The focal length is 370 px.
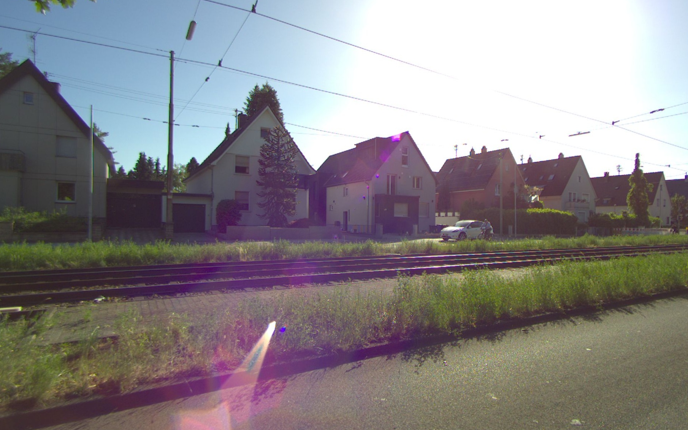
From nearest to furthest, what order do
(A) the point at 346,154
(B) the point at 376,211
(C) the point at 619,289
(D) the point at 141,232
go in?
(C) the point at 619,289
(D) the point at 141,232
(B) the point at 376,211
(A) the point at 346,154

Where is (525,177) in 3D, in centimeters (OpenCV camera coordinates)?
(2872, -575, 5903)

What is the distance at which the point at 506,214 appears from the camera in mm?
37639

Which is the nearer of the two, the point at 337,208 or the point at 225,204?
the point at 225,204

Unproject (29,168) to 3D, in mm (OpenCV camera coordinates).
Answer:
(-19435, -2771, 23386)

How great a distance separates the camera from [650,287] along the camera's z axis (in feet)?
25.1

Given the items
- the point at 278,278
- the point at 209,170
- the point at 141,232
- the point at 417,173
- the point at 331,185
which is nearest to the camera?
the point at 278,278

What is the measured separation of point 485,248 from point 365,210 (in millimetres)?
18776

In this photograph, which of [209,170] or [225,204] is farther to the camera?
[209,170]

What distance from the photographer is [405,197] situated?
36.1m

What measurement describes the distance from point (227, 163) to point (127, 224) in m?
8.30

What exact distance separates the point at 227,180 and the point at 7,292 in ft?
73.1

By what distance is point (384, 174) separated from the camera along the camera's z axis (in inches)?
1453

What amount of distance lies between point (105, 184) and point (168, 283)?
2102 centimetres

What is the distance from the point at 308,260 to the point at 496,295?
8.49m

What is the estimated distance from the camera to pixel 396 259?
1457cm

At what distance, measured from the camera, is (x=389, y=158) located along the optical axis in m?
37.2

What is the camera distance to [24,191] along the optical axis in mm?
23259

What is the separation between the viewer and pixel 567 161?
5493 centimetres

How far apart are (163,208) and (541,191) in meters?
50.1

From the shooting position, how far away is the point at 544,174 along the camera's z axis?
5622 cm

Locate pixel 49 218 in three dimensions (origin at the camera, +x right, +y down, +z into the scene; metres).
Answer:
(-16.41, 0.18, 21.07)

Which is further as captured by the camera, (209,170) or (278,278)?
(209,170)
